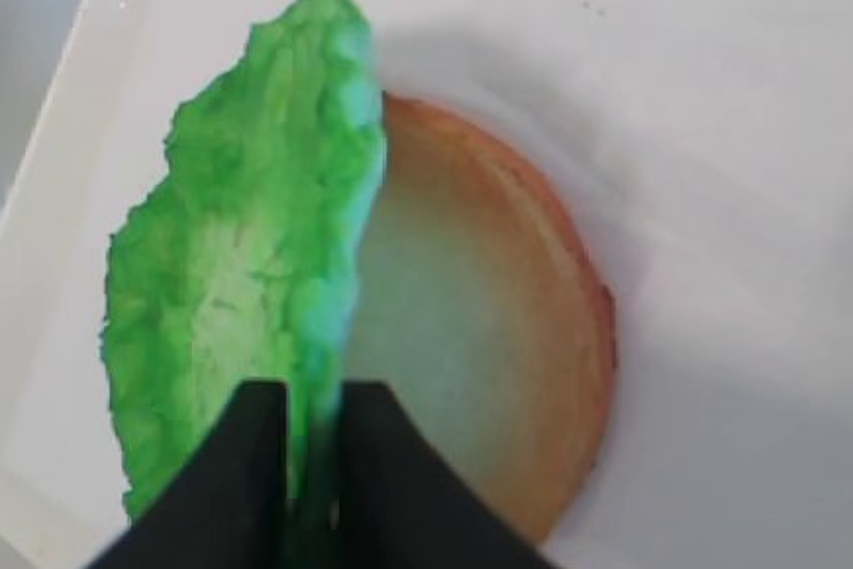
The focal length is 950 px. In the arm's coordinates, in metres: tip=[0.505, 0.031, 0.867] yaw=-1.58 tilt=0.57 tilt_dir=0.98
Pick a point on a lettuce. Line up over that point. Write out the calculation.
Lettuce: pixel (240, 301)
Spot straight below the gripper: (309, 445)
Error right in the image ≈ -0.016 m
Error up in the image ≈ 0.017 m
Image right, in the arm's axes = (cos(yaw), sin(yaw)) = (cos(-1.58), sin(-1.58)) = (-0.009, -1.000)
Image up, in the arm's axes = (-sin(yaw), cos(yaw)) = (1.000, -0.009)
Move = error right · image right + error up · image up = -0.016 · (-0.009, -1.000) + 0.017 · (1.000, -0.009) = (0.017, 0.016) m
Target = tip + move = (0.505, 0.031) + (0.017, 0.016) = (0.522, 0.047) m
Distance to move = √(0.017² + 0.016²) = 0.023 m
Already lined up (within 0.02 m)? 0.023 ≥ 0.02, so no
